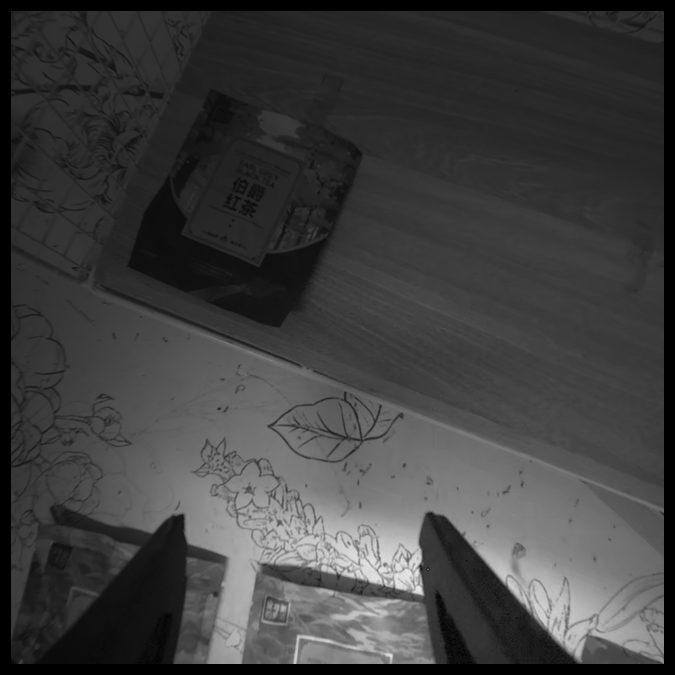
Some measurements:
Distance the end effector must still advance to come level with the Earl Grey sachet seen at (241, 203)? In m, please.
Estimated 0.104 meters.
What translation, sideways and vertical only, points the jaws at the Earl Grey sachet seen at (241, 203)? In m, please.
Move the gripper 0.028 meters to the left and 0.063 meters up.
